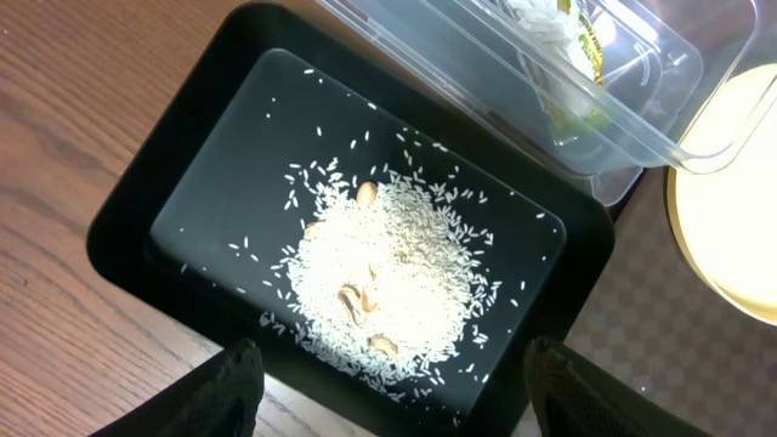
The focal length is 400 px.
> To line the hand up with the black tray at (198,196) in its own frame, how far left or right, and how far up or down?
Left by 5.0 in / down by 1.1 in.
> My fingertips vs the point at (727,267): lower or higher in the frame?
Lower.
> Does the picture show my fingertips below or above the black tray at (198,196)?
Below.
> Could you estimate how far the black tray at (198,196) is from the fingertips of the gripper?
Approx. 8.4 in.
